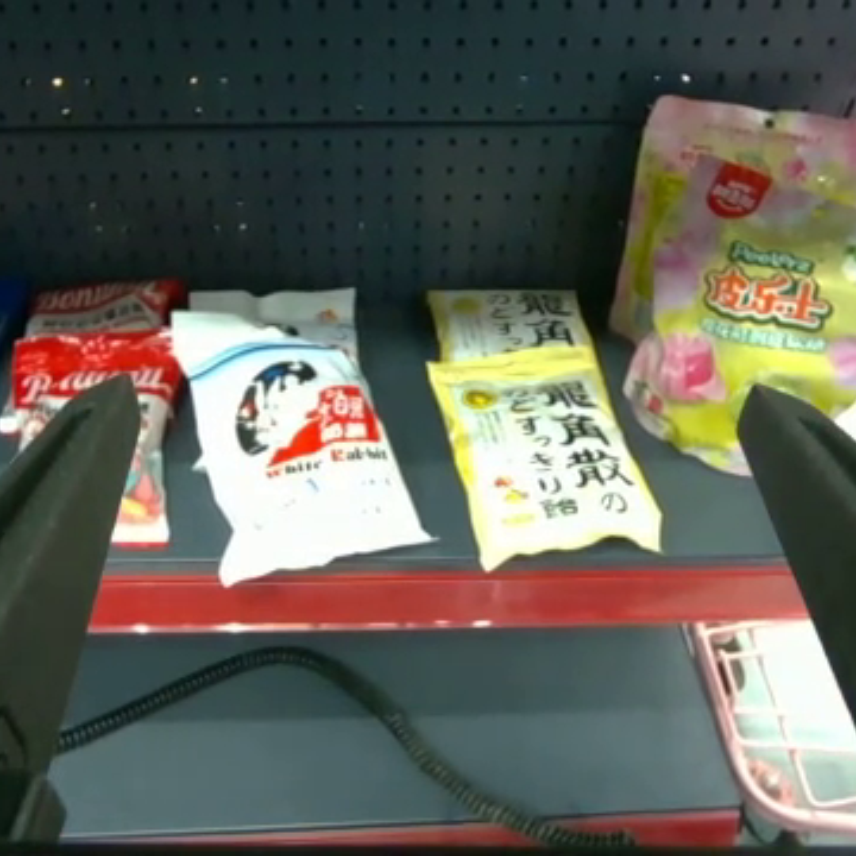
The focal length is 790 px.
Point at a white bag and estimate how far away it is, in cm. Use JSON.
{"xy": [305, 441], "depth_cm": 49.1}
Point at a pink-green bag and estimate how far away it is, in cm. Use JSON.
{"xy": [745, 262], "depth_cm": 48.1}
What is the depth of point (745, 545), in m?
0.505
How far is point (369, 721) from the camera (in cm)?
78.2
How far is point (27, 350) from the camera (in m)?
0.557
